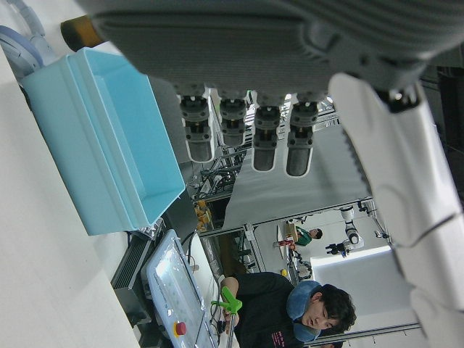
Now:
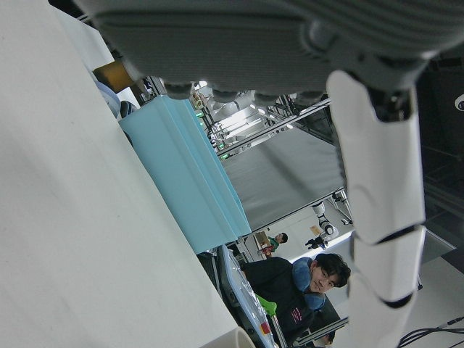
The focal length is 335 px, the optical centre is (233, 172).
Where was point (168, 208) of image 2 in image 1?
[65, 180]
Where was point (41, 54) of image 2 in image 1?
out of view
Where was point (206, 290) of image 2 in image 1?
[82, 276]
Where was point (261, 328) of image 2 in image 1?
[174, 327]
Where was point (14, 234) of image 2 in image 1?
out of view
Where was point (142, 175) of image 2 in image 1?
[25, 139]
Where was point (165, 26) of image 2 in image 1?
on the gripper
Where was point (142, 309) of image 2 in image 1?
out of view
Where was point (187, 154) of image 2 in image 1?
[87, 125]
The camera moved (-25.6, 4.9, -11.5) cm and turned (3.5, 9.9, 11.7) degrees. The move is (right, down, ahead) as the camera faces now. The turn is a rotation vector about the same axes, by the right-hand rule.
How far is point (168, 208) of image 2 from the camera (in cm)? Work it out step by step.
Match in image 1: (65, 180)
Lens distortion: small
With the camera's turn undone = (65, 180) rotated by (-3.5, -9.9, -11.7) degrees = (-8, 247)
Disparity in x = -8 - 168 = -176 px
Pixels from centre = -8 - 233 = -241 px
Depth = (focal length × move right - pixels from centre × move ahead) / disparity = (335 × (-25.6) - (-241) × (-11.5)) / (-176) = (-8576 - 2771.5) / (-176) = -11347.5 / (-176) = 64.5 cm
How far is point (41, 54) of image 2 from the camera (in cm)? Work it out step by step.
Match in image 1: out of view, so can't triangulate
Estimated depth ≈ 41.1 cm
